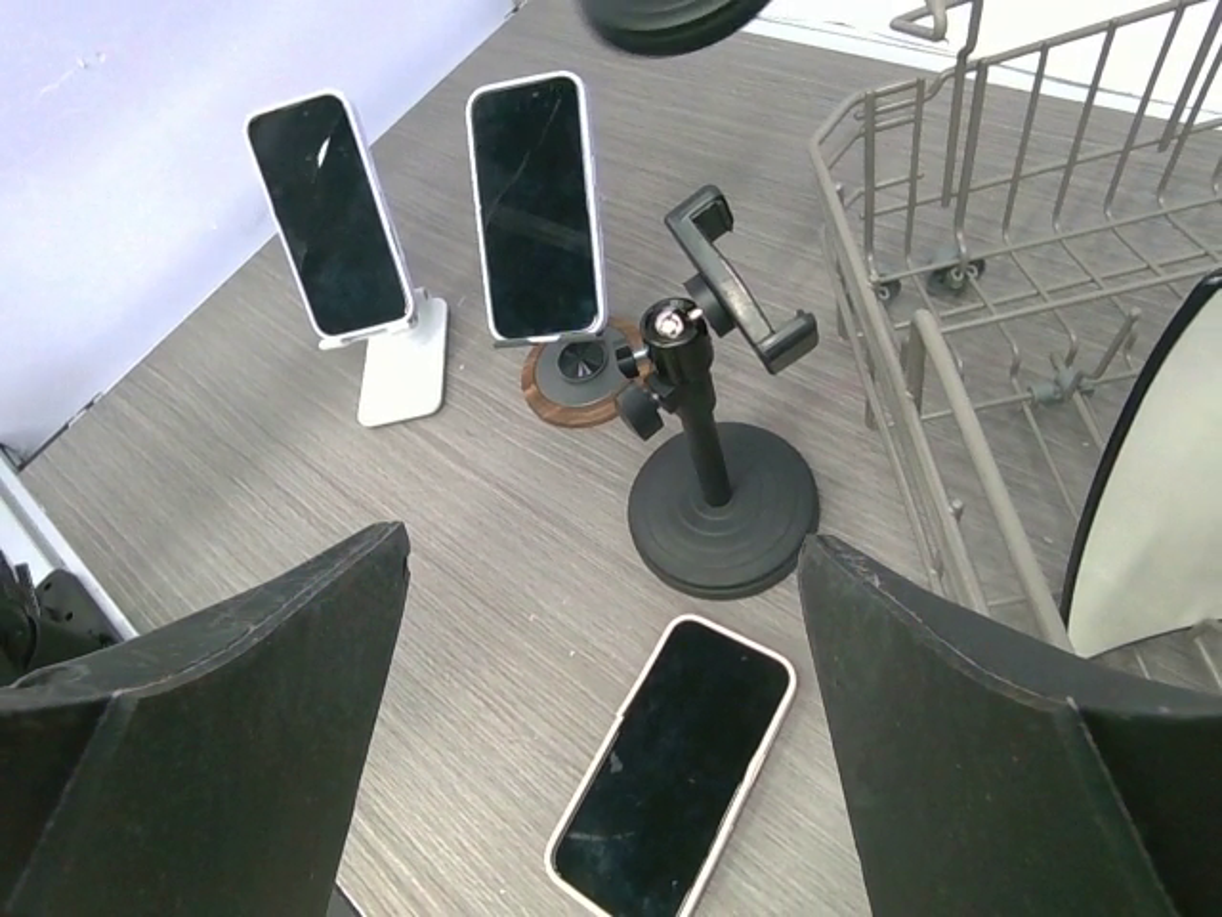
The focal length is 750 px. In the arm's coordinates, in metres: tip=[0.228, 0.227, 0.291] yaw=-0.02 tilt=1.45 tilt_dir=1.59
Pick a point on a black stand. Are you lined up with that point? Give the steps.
Black stand: at (722, 505)
Where the gripper would land if lowered vertically: (747, 775)
Gap right in the picture ≈ -0.001 m
Gap up in the picture ≈ 0.143 m
Picture right, in the arm's axes = (cos(yaw), sin(yaw)) = (cos(-0.02), sin(-0.02)) = (1.000, -0.020)
Picture up, in the arm's axes = (-sin(yaw), cos(yaw)) = (0.020, 1.000)
Move = gap right × picture right + gap up × picture up = -0.001 × (1.000, -0.020) + 0.143 × (0.020, 1.000) = (0.002, 0.143) m
Goal = tip + move = (0.228, 0.227) + (0.002, 0.143) = (0.230, 0.370) m
Distance to move = √(0.002² + 0.143²) = 0.143 m
Lined up (within 0.02 m)? 0.143 ≥ 0.02, so no
